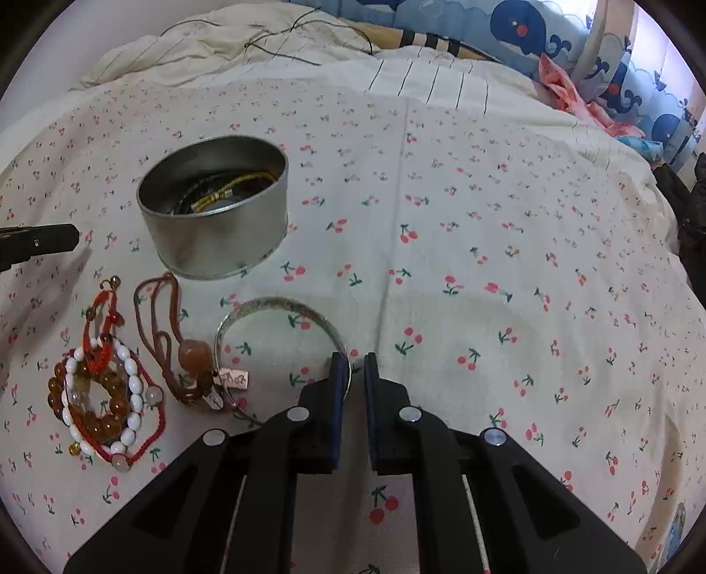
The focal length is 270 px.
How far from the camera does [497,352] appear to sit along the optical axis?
0.126 meters

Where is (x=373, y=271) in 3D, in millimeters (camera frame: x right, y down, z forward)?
(11, -13, 149)

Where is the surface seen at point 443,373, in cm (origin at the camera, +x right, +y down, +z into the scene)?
(4.2, 3.6, 12.0)

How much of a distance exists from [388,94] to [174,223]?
1.477ft

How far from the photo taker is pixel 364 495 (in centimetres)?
9.0

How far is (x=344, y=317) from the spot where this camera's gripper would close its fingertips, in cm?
2.7

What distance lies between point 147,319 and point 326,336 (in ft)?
0.350

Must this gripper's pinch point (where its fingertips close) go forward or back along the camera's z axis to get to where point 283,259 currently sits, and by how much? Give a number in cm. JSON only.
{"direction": "forward", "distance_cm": 2.8}

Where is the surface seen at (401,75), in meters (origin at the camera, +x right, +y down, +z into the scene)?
(0.091, -0.426, 0.391)

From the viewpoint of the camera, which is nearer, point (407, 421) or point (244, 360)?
point (407, 421)

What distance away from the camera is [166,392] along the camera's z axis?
10.7 centimetres

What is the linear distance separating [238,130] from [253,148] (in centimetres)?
12.9

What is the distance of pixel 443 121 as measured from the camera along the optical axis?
288 millimetres

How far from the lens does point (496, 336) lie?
13.0 centimetres

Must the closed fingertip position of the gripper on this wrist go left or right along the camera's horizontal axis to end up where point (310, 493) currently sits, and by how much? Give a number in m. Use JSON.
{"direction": "left", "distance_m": 0.019}

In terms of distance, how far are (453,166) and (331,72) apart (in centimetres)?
35.9

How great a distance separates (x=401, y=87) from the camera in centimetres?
39.0

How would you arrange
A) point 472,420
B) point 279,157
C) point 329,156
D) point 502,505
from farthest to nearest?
point 329,156 > point 279,157 > point 472,420 > point 502,505

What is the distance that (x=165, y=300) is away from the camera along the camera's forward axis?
13.2 cm

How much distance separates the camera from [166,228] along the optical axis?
11.3 cm

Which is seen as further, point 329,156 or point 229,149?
point 329,156

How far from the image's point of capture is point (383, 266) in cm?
15.2

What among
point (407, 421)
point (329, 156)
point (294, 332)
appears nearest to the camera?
point (407, 421)

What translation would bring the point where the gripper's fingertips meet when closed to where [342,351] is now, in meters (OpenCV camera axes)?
(-0.007, -0.010, -0.002)

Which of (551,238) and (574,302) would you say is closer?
(574,302)

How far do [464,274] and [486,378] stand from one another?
0.204 feet

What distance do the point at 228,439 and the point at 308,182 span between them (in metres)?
0.194
